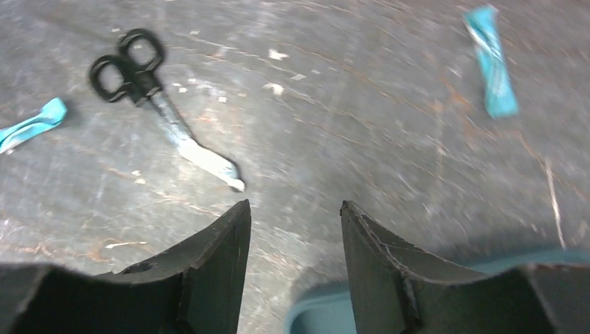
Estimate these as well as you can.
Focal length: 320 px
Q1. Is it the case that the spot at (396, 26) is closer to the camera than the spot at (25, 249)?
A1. Yes.

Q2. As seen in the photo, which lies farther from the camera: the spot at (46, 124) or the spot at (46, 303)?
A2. The spot at (46, 124).

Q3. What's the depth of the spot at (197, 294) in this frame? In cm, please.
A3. Roughly 6.9 centimetres.

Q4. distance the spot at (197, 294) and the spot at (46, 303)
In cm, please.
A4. Roughly 3.9 centimetres.

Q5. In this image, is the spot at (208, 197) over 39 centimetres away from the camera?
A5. No.

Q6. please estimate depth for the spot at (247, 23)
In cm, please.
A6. Roughly 23.7 centimetres.

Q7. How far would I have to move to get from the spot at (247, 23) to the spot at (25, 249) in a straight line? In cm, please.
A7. Roughly 25.6 centimetres.

